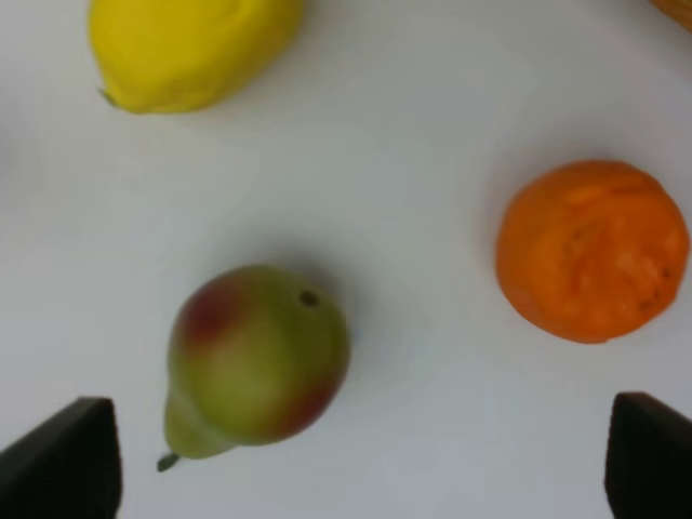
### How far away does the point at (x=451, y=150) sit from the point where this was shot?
~28.7 cm

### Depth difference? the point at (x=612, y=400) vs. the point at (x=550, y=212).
~6.5 cm

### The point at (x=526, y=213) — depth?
~25.1 cm

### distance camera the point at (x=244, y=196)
~28.7 cm

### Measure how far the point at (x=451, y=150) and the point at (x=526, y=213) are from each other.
~5.2 cm

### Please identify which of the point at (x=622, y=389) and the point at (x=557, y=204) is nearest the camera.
The point at (x=557, y=204)

